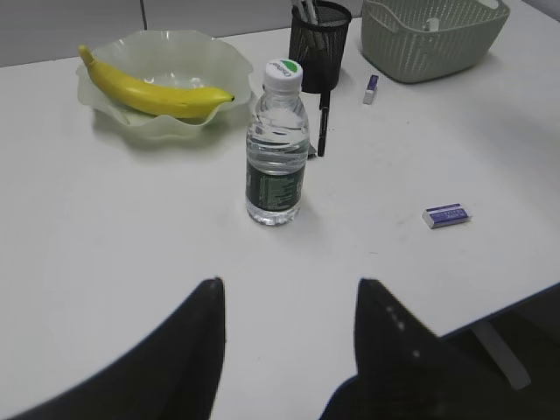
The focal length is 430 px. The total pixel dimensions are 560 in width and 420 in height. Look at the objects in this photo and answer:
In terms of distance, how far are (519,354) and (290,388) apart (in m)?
0.98

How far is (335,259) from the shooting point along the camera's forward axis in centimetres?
43.0

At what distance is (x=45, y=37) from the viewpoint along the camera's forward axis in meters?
0.62

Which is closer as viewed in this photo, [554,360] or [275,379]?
[275,379]

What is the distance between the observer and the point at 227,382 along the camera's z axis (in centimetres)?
34.4

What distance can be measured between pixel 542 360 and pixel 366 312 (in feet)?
4.02

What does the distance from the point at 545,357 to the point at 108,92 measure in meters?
1.16

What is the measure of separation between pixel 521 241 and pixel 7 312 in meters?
0.50

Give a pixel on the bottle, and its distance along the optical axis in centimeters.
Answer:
[276,144], 37.4 centimeters

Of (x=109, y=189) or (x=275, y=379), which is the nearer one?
(x=275, y=379)

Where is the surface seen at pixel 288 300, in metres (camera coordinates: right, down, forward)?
(0.007, 0.098, 0.396)

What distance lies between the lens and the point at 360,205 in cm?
48.2

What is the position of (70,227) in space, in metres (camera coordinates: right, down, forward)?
(-0.211, 0.033, 0.435)

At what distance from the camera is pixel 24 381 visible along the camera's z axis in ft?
1.09

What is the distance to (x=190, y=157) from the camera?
1.694 ft

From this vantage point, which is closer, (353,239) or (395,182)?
(353,239)

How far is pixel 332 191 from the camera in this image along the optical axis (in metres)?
0.49

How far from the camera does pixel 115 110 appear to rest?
1.713ft
